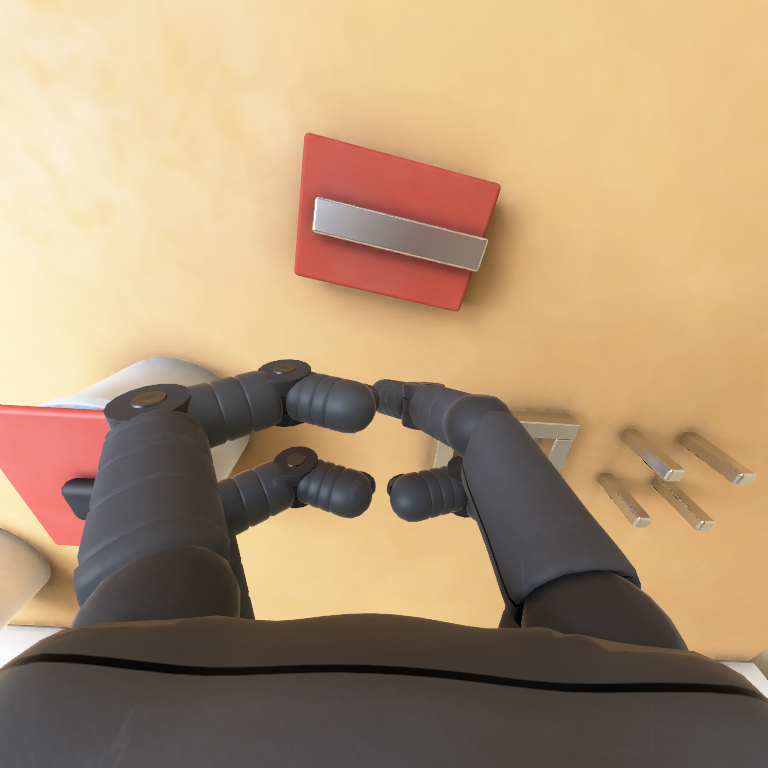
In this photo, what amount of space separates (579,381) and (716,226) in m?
0.141

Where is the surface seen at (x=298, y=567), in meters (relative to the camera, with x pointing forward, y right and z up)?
(0.429, -0.121, -0.260)

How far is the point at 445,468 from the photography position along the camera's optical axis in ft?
0.369

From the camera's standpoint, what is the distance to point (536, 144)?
199 millimetres

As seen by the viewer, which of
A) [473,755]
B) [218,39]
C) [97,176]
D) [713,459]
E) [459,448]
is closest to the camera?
[473,755]

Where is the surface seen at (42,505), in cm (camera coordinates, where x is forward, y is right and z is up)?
(23.1, -26.1, -9.3)

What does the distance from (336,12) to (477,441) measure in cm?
25.3

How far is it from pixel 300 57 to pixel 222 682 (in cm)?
27.4

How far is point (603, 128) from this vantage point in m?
0.195

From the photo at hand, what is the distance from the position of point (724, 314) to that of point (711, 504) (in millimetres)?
246

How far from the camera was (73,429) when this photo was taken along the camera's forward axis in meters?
0.195

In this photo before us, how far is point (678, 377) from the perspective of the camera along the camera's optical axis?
277 millimetres

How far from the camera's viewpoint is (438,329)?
260 mm

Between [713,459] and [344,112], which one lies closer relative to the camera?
[344,112]

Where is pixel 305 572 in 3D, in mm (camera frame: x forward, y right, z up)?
(434, -113, -271)

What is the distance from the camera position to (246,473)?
0.104 m

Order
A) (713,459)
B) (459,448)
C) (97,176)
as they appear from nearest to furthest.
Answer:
(459,448) < (97,176) < (713,459)

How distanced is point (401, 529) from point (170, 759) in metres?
0.398

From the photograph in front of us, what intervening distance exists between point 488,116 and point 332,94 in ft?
0.327

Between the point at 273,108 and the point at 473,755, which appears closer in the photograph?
the point at 473,755

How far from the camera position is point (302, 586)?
45.1 centimetres

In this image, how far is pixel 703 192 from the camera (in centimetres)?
21.0
